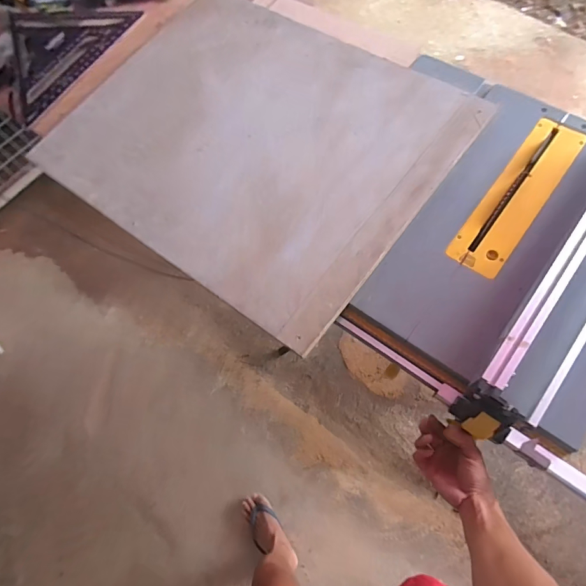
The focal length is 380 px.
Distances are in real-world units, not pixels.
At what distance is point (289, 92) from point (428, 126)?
298mm

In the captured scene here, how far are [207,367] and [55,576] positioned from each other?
82.3cm

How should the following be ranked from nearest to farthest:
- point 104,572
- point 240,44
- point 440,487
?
point 440,487
point 240,44
point 104,572

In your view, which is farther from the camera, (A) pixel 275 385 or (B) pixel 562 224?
(A) pixel 275 385

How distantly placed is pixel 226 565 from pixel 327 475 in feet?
1.405

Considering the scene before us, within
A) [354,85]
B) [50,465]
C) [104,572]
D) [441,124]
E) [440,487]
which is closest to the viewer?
[440,487]

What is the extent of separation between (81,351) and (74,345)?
4.9cm

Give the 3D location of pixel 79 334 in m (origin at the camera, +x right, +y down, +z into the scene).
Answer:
(-0.875, 0.178, 1.645)

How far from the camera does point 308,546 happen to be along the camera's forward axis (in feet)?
3.852

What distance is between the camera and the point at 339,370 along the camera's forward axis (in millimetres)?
1476

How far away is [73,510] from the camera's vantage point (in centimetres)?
131.4

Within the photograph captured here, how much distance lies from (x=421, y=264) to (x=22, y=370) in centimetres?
158.4

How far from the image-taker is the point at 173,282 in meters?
1.753

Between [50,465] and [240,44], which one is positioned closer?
[240,44]

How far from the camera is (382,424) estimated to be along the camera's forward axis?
1382 mm

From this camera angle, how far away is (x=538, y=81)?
2.014m

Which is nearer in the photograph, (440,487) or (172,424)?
(440,487)

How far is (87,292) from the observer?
176.6 centimetres

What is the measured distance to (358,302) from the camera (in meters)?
0.646

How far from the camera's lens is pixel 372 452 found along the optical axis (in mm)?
1369

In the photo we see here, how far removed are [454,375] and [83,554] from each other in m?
1.389

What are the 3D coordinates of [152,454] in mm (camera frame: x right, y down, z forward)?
(-490, 568, 1343)

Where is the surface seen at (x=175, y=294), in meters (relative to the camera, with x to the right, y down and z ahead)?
(-0.508, 0.012, 1.721)
